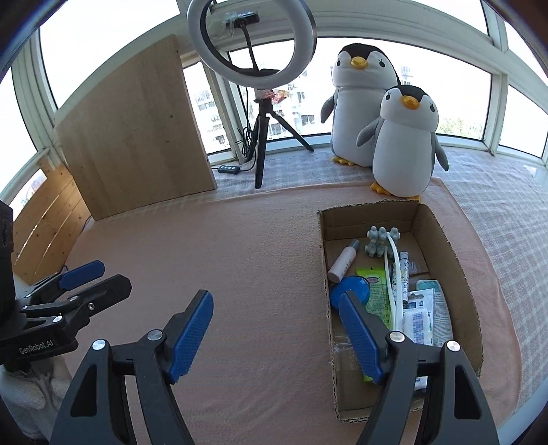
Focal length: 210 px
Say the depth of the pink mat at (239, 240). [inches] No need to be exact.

14 inches.

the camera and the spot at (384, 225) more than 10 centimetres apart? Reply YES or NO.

YES.

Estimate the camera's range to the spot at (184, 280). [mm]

334 millimetres.

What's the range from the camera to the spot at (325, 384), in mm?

195 millimetres.

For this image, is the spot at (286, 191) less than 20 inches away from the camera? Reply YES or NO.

YES.

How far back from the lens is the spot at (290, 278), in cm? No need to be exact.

30 centimetres.

